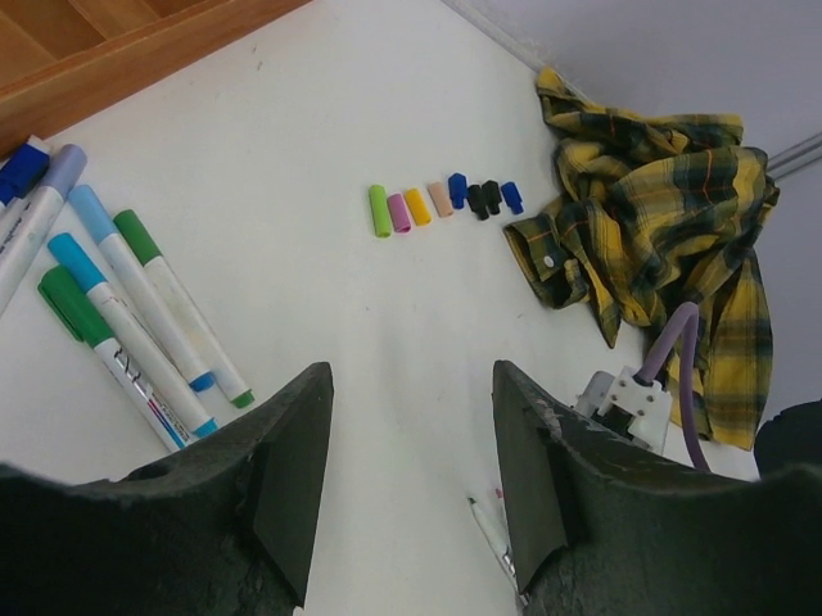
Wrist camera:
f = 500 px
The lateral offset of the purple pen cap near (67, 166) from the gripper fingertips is 18 centimetres to the left.
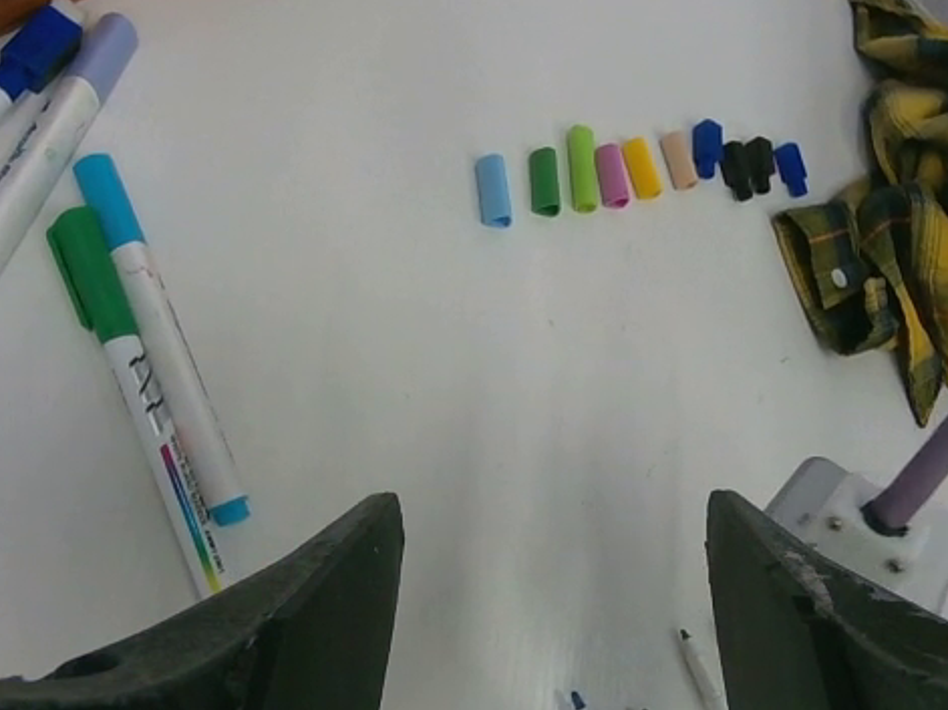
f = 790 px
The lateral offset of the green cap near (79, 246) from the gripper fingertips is 14 centimetres to the left.
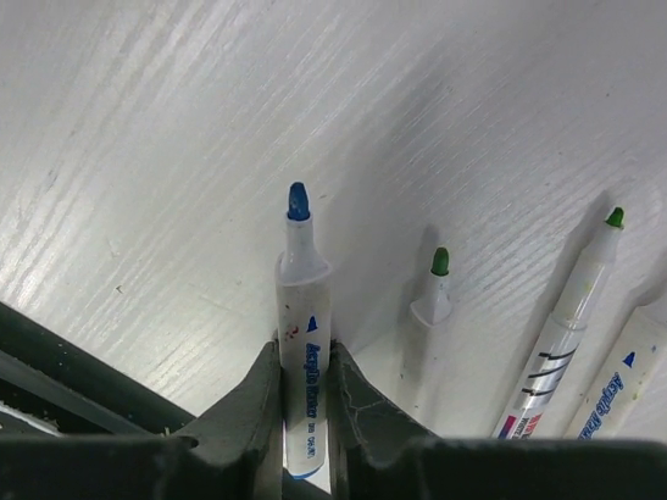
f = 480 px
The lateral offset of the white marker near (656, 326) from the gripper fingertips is 9 centimetres to the right.
